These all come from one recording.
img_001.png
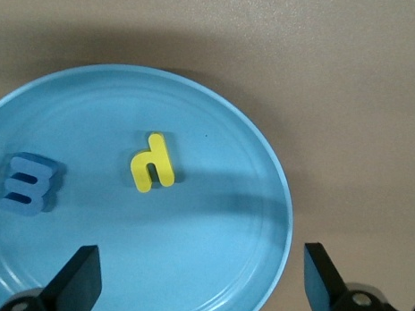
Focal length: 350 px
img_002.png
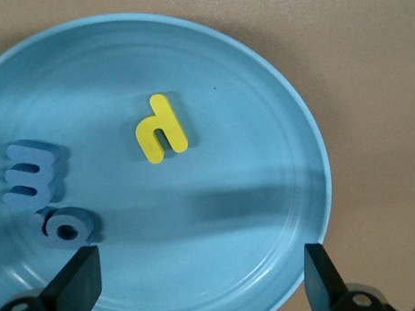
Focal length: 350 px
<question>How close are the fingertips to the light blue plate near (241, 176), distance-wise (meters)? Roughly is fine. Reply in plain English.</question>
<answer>From the end effector fingertips to the light blue plate near (241, 176) it is 0.05m.</answer>
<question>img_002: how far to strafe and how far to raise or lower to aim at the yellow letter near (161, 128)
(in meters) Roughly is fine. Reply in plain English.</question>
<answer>The horizontal and vertical correction to target the yellow letter near (161, 128) is 0.02m to the left and 0.05m up.</answer>
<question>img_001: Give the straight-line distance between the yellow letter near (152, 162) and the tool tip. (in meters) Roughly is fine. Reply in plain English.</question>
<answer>The gap from the gripper tips to the yellow letter near (152, 162) is around 0.06m.</answer>
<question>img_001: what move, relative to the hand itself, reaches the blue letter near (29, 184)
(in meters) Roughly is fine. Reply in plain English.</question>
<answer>Relative to the jaws and in their own frame, the blue letter near (29, 184) is 0.10m to the left, 0.02m up and 0.04m forward.</answer>
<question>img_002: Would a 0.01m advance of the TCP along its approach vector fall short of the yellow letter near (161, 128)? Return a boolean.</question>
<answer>true</answer>
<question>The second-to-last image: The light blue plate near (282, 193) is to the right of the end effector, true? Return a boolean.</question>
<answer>true</answer>
